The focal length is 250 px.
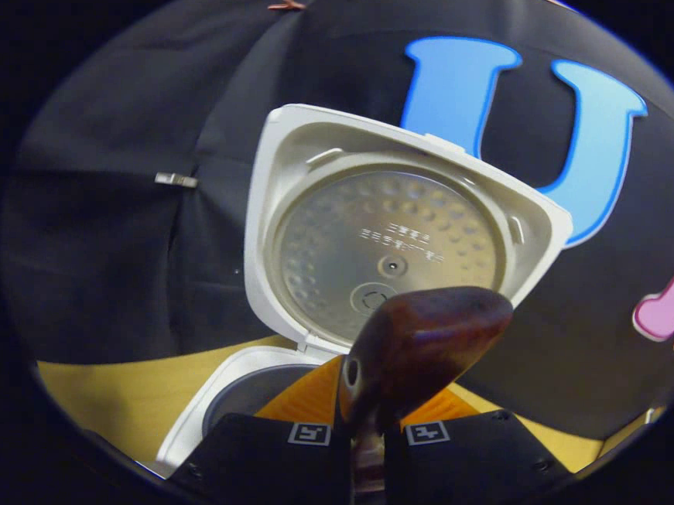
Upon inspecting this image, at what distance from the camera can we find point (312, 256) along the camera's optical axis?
0.195m

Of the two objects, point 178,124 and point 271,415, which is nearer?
point 271,415

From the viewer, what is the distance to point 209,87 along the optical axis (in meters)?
0.318

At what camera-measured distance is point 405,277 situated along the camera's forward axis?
18.3 centimetres

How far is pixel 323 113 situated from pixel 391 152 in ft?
0.160

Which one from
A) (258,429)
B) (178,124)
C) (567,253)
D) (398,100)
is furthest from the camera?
(178,124)

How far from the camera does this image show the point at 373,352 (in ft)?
0.206

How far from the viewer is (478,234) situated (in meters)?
0.152

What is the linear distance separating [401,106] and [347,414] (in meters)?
0.337

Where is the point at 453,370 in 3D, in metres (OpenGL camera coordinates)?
(0.030, -0.035, -0.053)

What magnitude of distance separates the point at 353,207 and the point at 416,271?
71mm

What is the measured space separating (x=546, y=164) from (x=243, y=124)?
45.9 cm

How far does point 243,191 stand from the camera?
1.497 ft

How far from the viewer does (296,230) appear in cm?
18.6

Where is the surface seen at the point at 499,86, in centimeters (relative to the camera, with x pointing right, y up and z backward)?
(17.6, 21.4, -17.1)

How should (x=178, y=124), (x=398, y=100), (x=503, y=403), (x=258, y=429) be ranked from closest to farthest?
1. (x=258, y=429)
2. (x=398, y=100)
3. (x=503, y=403)
4. (x=178, y=124)

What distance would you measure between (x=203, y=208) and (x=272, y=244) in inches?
17.01

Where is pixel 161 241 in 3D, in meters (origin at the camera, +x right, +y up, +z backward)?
(-0.551, 0.037, -0.633)

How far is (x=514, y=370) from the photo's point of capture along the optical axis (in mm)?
274

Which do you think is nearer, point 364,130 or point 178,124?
point 364,130

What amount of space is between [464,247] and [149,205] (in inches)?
30.48

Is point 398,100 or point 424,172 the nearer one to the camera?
point 424,172

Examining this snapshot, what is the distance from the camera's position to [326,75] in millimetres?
261
